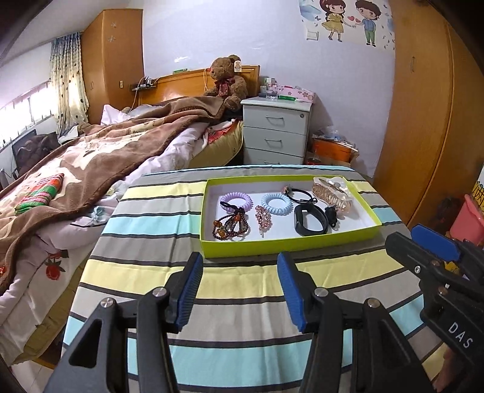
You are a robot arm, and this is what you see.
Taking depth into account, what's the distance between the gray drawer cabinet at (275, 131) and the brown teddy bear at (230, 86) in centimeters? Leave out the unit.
44.3
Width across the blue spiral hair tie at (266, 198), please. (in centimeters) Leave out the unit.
5.3
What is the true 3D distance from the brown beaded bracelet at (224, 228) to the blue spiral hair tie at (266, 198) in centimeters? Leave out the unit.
10.2
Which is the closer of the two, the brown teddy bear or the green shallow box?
green shallow box
